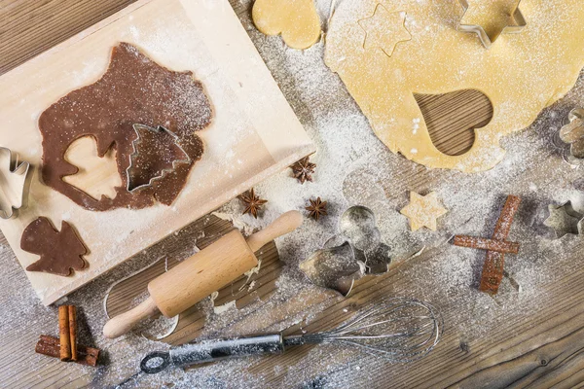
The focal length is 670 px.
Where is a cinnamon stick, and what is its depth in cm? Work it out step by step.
Pixel: (494, 257)
Endpoints: (487, 292), (513, 195)
Span in pixels = sqrt((513 - 487)^2 + (292 - 195)^2) = 100 px
True span ≈ 8.8 cm
Depth = focal length * true span / span in pixels = 670 * 8.8 / 100 = 59.0 cm
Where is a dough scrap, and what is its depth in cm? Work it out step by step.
Pixel: (117, 121)
Endpoints: (41, 171), (200, 84)
Span in pixels = sqrt((200 - 41)^2 + (171 - 84)^2) = 181 px
True span ≈ 15.6 cm
Depth = focal length * true span / span in pixels = 670 * 15.6 / 181 = 57.7 cm
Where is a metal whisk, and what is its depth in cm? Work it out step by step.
Pixel: (365, 333)
Endpoints: (140, 365), (441, 324)
Span in pixels = sqrt((441 - 140)^2 + (365 - 324)^2) = 304 px
True span ≈ 26.8 cm
Depth = focal length * true span / span in pixels = 670 * 26.8 / 304 = 59.1 cm
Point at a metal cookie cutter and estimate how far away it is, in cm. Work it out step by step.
Pixel: (349, 253)
Endpoints: (318, 285), (376, 222)
Span in pixels = sqrt((376 - 318)^2 + (285 - 222)^2) = 86 px
True span ≈ 7.5 cm
Depth = focal length * true span / span in pixels = 670 * 7.5 / 86 = 58.4 cm
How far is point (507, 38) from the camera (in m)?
0.60
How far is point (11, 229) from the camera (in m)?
0.57
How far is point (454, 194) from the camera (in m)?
0.59
